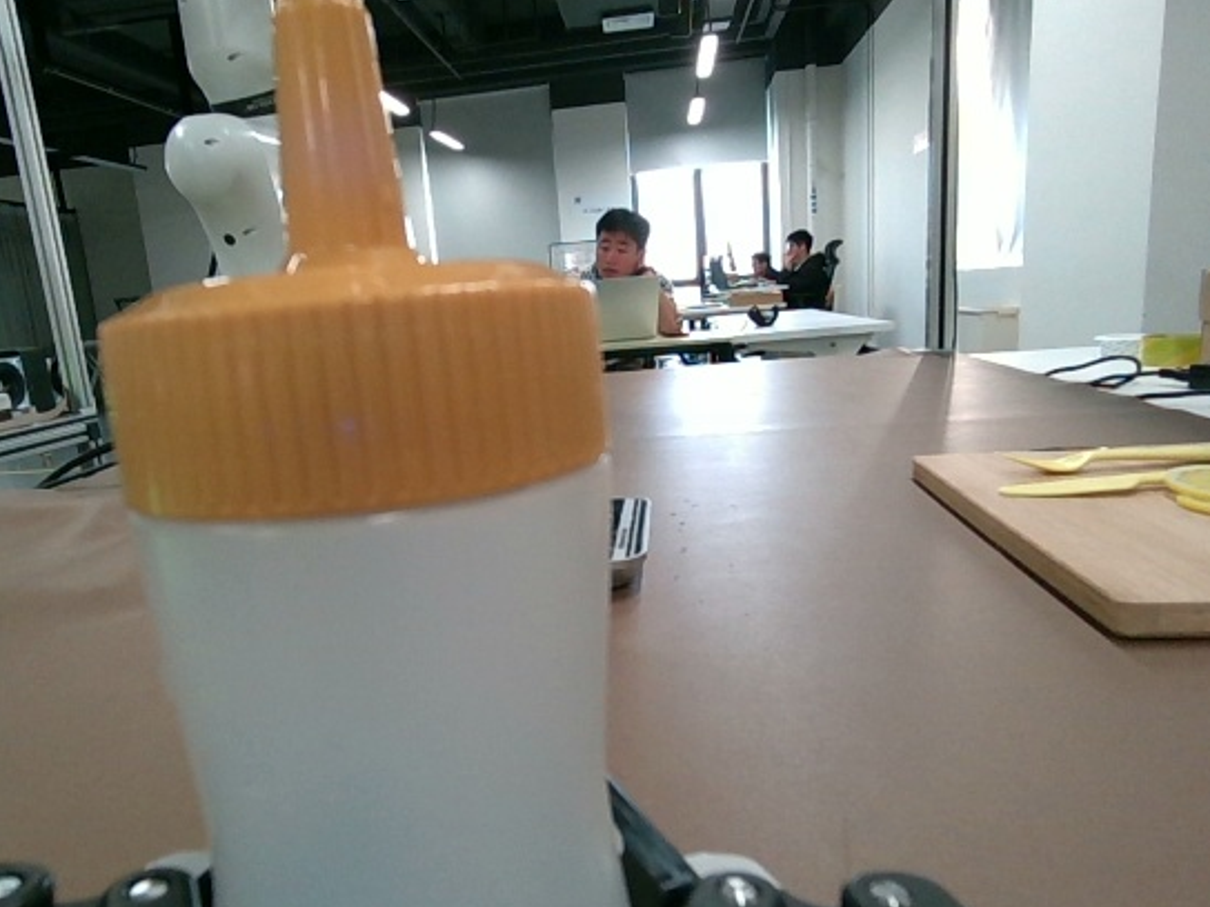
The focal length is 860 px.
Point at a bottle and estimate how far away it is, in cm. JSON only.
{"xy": [361, 434], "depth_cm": 7.4}
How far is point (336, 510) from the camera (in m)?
0.076
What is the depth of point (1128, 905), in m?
0.214
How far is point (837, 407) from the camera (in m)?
1.052
